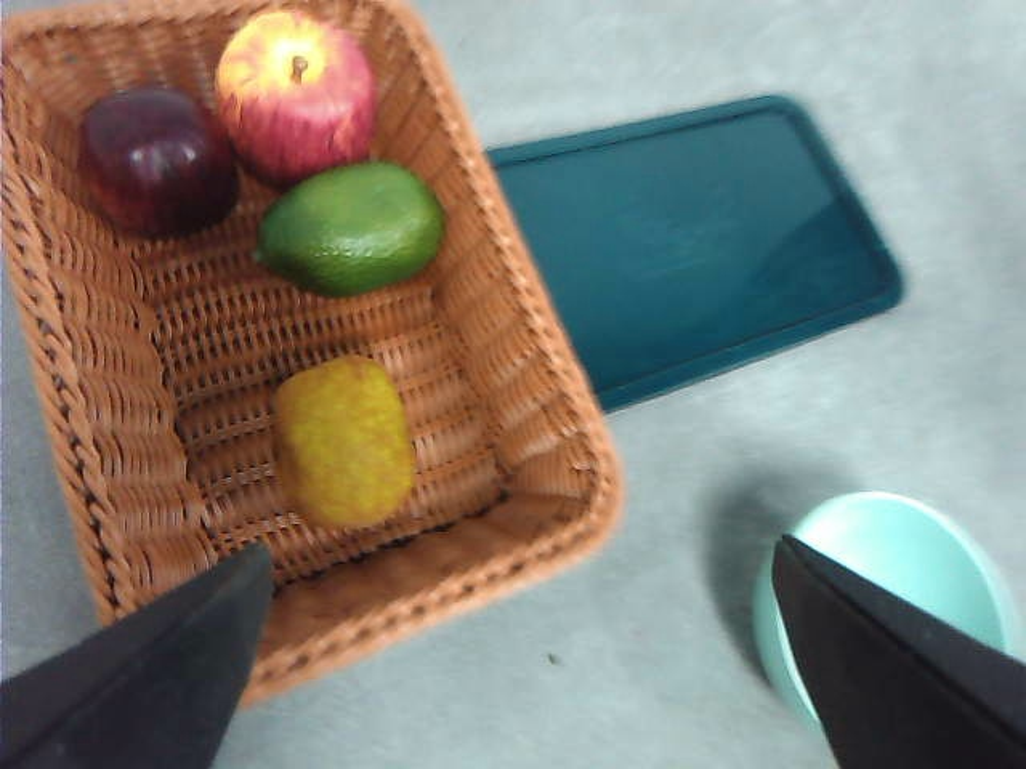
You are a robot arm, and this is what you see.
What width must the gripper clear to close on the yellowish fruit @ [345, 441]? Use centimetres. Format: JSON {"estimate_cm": 5.1}
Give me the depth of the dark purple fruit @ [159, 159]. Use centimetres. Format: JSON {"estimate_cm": 29.8}
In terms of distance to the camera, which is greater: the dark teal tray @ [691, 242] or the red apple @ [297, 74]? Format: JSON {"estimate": "dark teal tray"}
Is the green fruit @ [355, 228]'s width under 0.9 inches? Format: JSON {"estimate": false}
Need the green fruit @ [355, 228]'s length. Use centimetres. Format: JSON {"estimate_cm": 8.5}
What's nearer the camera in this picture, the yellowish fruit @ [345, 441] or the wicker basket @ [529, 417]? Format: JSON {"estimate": "yellowish fruit"}
